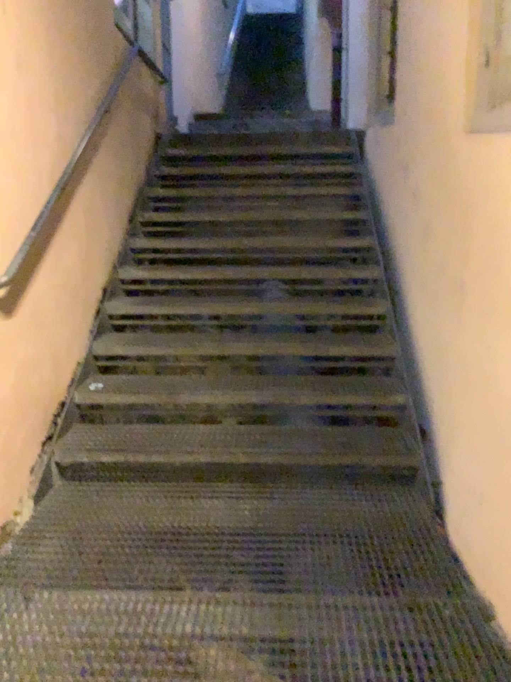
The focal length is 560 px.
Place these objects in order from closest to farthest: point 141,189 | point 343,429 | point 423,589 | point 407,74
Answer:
point 423,589
point 343,429
point 407,74
point 141,189

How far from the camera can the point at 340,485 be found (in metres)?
2.45

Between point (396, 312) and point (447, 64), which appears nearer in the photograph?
point (447, 64)

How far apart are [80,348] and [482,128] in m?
2.13

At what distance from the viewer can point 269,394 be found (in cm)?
273

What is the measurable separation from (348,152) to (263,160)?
0.74 metres

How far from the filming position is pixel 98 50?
133 inches

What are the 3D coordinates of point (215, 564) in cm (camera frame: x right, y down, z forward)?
(-13, 79, 193)

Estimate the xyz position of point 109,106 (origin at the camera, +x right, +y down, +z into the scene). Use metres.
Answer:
(-0.91, -1.43, 3.53)

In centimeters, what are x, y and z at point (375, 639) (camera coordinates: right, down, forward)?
(35, 88, 161)

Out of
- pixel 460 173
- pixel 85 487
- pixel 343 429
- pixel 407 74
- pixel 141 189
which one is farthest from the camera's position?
pixel 141 189

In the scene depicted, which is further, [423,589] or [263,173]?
[263,173]

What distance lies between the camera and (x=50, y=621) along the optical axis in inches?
65.6

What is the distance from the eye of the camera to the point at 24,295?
2.32m

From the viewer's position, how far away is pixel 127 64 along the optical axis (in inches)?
157

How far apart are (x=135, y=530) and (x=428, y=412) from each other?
1427 mm

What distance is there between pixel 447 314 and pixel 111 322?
1848mm

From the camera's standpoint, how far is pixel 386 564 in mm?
1930

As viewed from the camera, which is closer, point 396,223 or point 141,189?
point 396,223

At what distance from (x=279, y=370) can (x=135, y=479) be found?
1.10 metres

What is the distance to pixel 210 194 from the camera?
13.7 feet

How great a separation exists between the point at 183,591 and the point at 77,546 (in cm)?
48

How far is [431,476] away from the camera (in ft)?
8.07
